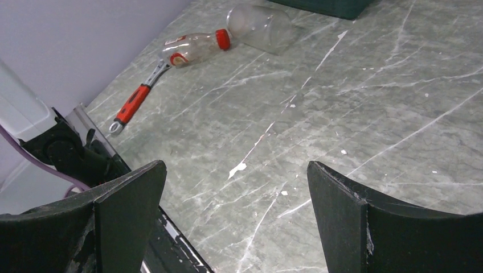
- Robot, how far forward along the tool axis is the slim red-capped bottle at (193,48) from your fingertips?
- 15.8 in
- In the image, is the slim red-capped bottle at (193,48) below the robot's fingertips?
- no
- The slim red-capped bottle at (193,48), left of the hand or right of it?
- left
